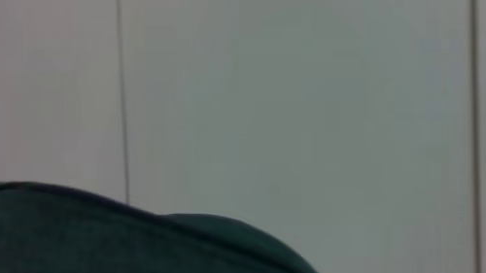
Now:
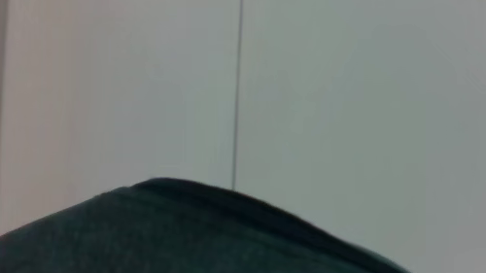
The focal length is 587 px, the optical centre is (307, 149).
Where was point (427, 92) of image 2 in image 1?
[298, 51]
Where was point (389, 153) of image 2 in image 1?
[268, 111]
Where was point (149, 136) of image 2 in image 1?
[36, 114]
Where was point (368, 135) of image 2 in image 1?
[249, 95]
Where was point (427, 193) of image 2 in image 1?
[304, 145]
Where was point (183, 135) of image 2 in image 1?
[71, 110]
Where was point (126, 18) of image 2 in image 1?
out of view
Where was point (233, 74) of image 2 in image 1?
[117, 45]
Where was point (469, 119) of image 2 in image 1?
[336, 72]
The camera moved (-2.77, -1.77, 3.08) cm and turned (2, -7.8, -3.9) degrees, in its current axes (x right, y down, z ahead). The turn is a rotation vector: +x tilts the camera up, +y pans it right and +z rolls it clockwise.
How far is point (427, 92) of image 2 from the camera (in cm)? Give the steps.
Match in image 1: (298, 51)
Lens distortion: small
Without the rotation = (298, 51) rotated by (-2, 7.8, 3.9) degrees = (384, 74)
Shift in x = 384 - 427 = -43 px
Pixels from centre = 384 - 307 = 77 px
Depth = (focal length * move right - pixels from centre * move ahead) / shift = (587 * (-2.77) - 77 * 3.08) / (-43) = (-1625.99 - 237.16) / (-43) = -1863.15 / (-43) = 43.3 cm
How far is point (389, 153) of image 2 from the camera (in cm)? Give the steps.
Match in image 1: (268, 111)
Lens distortion: small
Without the rotation = (268, 111) rotated by (-2, 7.8, 3.9) degrees = (350, 132)
Shift in x = 350 - 389 = -39 px
Pixels from centre = 350 - 307 = 43 px
Depth = (focal length * move right - pixels from centre * move ahead) / shift = (587 * (-2.77) - 43 * 3.08) / (-39) = (-1625.99 - 132.44) / (-39) = -1758.43 / (-39) = 45.1 cm
